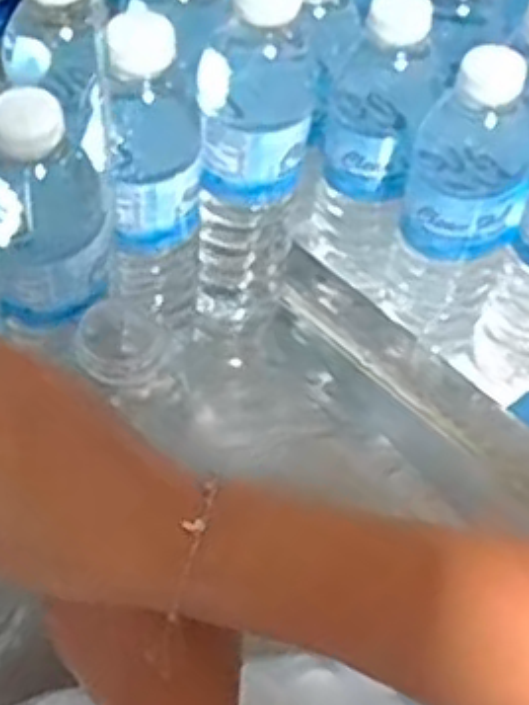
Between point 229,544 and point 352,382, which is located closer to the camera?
point 229,544

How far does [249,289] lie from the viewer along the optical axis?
0.66 meters

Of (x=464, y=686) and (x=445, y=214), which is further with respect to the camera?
(x=445, y=214)

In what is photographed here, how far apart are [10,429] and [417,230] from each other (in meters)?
0.35

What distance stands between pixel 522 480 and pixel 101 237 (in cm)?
26.6

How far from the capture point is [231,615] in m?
0.35

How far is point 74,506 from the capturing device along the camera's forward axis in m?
0.34

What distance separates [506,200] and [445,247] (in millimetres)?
40

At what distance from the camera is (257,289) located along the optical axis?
0.67 m

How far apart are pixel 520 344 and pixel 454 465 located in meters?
0.13

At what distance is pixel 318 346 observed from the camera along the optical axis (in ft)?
2.20

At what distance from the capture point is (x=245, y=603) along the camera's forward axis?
13.77 inches

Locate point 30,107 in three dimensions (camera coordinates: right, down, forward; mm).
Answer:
(-98, -101, 473)

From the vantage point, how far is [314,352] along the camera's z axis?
0.67m

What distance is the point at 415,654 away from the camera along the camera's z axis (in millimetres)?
351

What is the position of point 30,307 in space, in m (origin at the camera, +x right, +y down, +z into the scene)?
(-0.111, -0.021, 0.524)

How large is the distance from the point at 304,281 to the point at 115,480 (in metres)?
0.38

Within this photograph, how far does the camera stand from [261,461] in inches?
24.61

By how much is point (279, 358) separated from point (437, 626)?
331 mm

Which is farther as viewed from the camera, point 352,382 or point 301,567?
point 352,382

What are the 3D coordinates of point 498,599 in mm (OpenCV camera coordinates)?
(73, 77, 343)
